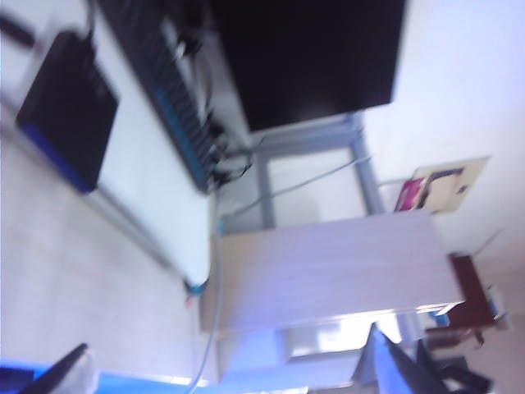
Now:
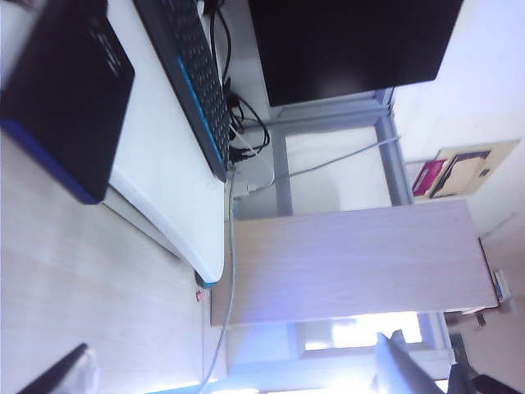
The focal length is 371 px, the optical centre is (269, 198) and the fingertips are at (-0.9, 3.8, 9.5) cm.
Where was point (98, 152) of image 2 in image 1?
[91, 153]
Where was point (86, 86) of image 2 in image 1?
[80, 108]
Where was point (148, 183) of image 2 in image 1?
[134, 187]
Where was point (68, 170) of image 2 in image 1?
[69, 162]
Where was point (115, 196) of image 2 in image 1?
[106, 198]
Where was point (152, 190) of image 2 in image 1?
[139, 194]
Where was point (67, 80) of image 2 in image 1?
[66, 102]
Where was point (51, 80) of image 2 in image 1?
[55, 100]
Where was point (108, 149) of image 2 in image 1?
[99, 153]
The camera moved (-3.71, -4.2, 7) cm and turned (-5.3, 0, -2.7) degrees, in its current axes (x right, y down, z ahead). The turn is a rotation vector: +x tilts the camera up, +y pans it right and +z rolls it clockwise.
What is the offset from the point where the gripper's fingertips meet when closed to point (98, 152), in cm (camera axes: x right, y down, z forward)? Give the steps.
In image 1: (91, 153)
Lens distortion: small
With the camera's turn undone = (91, 153) rotated by (5.3, 0, 2.7) degrees = (91, 109)
Parallax in y = 109 − 152 = -43 px
Pixels from centre = 109 − 198 = -89 px
Depth = (focal length × move down − pixels from centre × move ahead) / parallax = (371 × (-4.2) − (-89) × 7) / (-43) = (-1558.2 − (-623)) / (-43) = -935.2 / (-43) = 21.7 cm
Right of the camera = (x − centre x) × depth / focal length = (98 − 269) × 21.7 / 371 = -10.0 cm
Down from the camera = (y − centre y) × depth / focal length = (152 − 198) × 21.7 / 371 = -2.7 cm
Offset = (right, down, depth) − fingertips = (-10.0, -2.7, 21.7) − (-0.9, 3.8, 9.5) = (-9.1, -6.5, 12.2) cm
Would closing now pinch that exact spot? no
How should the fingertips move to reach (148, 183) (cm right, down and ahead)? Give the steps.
In image 1: (134, 187)
Lens distortion: small
With the camera's turn undone = (134, 187) rotated by (5.3, 0, 2.7) degrees = (134, 146)
Parallax in y = 146 − 183 = -37 px
Pixels from centre = 146 − 198 = -52 px
Depth = (focal length × move down − pixels from centre × move ahead) / parallax = (371 × (-4.2) − (-52) × 7) / (-37) = (-1558.2 − (-364)) / (-37) = -1194.2 / (-37) = 32.3 cm
Right of the camera = (x − centre x) × depth / focal length = (148 − 269) × 32.3 / 371 = -10.5 cm
Down from the camera = (y − centre y) × depth / focal length = (183 − 198) × 32.3 / 371 = -1.3 cm
Offset = (right, down, depth) − fingertips = (-10.5, -1.3, 32.3) − (-0.9, 3.8, 9.5) = (-9.6, -5.1, 22.8) cm
Would closing now pinch that exact spot? no
